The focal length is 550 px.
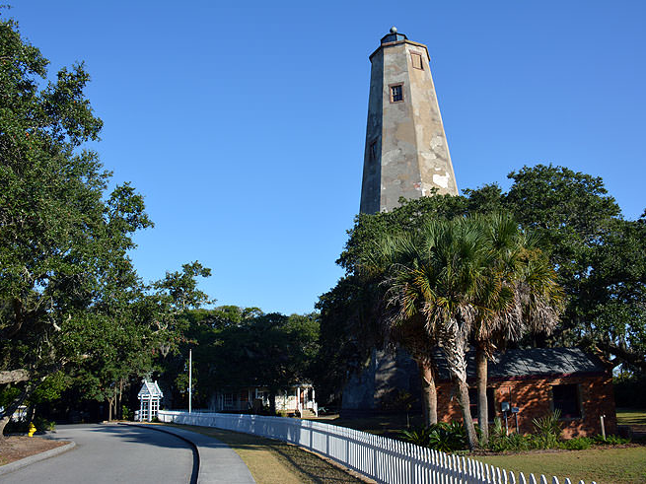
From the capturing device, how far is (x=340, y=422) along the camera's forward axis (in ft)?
95.7

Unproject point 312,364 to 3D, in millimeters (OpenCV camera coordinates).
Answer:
(-708, 8067, 36193)

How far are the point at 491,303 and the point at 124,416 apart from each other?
4140 cm

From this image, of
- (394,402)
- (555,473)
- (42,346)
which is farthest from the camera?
(394,402)

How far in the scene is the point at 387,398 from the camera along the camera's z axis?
101 feet

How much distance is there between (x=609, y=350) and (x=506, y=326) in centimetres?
901

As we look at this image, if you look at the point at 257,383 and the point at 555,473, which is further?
the point at 257,383

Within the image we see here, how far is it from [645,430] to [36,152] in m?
23.6

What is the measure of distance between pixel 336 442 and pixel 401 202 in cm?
1754

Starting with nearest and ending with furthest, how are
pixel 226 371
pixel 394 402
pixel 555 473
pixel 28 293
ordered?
pixel 555 473 → pixel 28 293 → pixel 394 402 → pixel 226 371

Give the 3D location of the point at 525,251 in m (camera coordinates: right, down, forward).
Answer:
(5.75, 0.28, 15.55)

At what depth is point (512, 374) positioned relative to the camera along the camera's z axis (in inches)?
813

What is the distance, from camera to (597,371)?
20418 mm

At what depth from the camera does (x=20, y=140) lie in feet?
41.7

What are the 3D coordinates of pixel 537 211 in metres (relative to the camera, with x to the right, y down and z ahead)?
(9.05, -1.29, 23.11)

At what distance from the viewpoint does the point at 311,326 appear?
52.6m

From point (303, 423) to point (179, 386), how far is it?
31498 millimetres

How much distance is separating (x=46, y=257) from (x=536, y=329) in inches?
558

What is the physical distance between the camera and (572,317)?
68.2 ft

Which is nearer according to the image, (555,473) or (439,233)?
(555,473)

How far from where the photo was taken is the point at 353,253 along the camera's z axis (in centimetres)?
2476

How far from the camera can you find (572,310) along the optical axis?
62.4 ft

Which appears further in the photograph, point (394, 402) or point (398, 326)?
point (394, 402)
